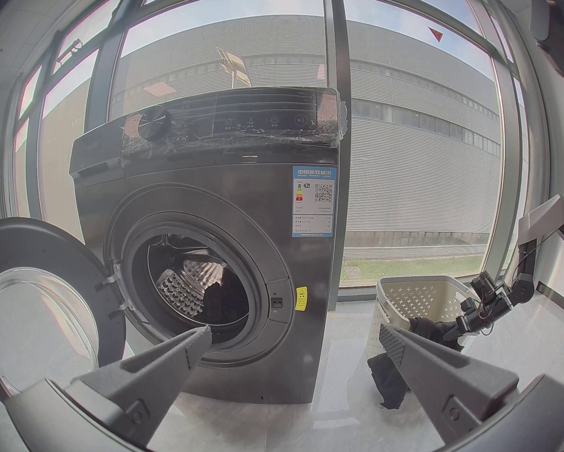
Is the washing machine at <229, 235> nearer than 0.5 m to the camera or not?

yes

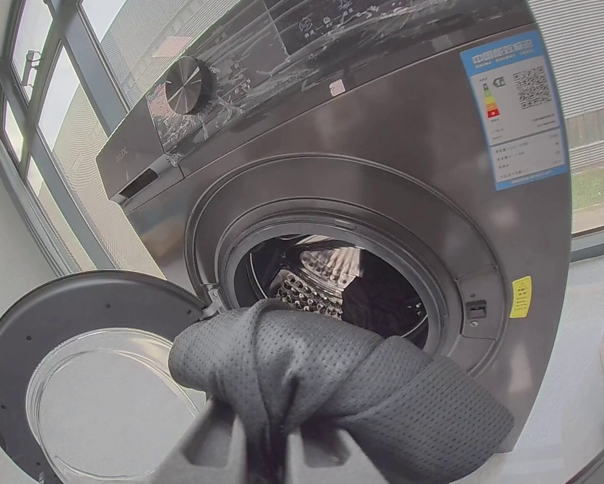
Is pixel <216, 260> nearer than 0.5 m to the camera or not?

yes

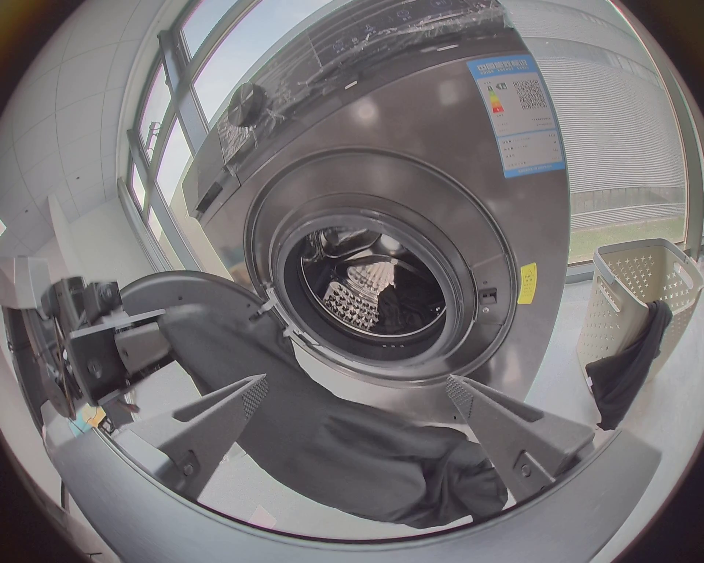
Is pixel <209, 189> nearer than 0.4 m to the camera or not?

yes

